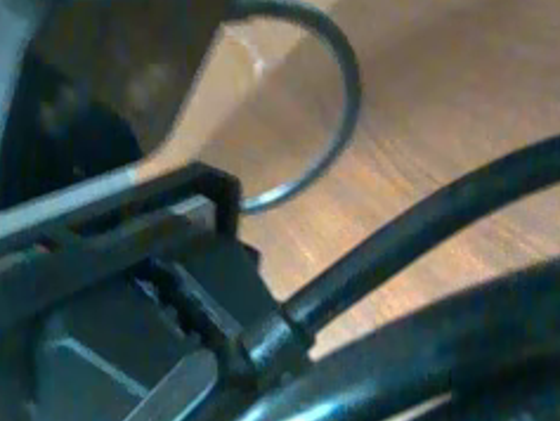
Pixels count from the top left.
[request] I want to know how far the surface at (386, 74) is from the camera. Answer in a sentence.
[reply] I'd say 813 mm.
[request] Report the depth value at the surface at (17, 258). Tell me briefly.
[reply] About 143 mm.
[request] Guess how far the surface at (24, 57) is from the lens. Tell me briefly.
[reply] Roughly 102 mm.
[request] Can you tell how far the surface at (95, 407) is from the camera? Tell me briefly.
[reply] About 131 mm.
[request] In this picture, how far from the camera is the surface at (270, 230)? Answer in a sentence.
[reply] I'd say 785 mm.
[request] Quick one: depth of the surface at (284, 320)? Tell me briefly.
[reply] 146 mm, roughly.
